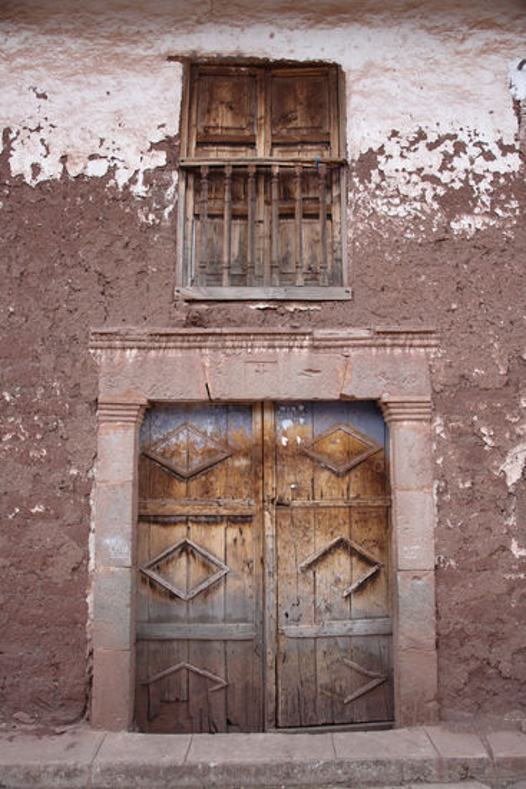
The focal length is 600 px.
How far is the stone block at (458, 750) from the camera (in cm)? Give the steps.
Edge pixels: (427, 728), (488, 779)
Real span ≈ 39.9 cm
Span in pixels = √((488 - 427)² + (779 - 728)²) = 80 px
Depth = focal length × real span / span in pixels = 600 × 39.9 / 80 = 299.2 cm
